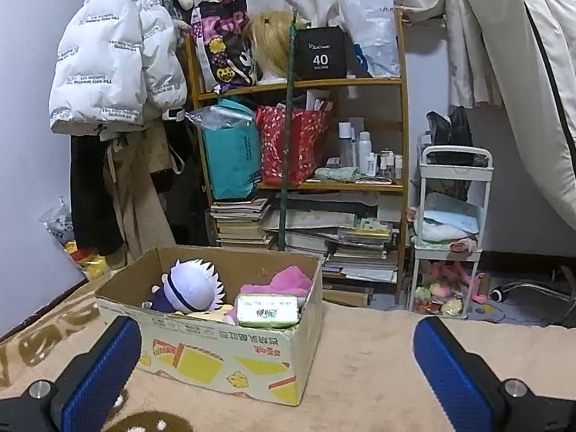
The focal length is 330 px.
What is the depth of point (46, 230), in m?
1.092
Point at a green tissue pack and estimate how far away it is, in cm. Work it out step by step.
Pixel: (269, 310)
Endpoints: (234, 310), (300, 312)
Size in pixels = √((300 - 234)² + (312 - 310)²) = 66 px
Real size ≈ 5.7 cm
Depth = focal length × real size / size in pixels = 330 × 5.7 / 66 = 28.5 cm
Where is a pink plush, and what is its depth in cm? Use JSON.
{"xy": [287, 281], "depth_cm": 37.4}
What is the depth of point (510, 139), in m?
0.954
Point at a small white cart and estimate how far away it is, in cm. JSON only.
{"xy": [451, 233], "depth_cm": 80.0}
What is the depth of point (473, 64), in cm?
82.0
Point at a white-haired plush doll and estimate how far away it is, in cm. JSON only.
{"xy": [192, 284], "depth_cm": 41.2}
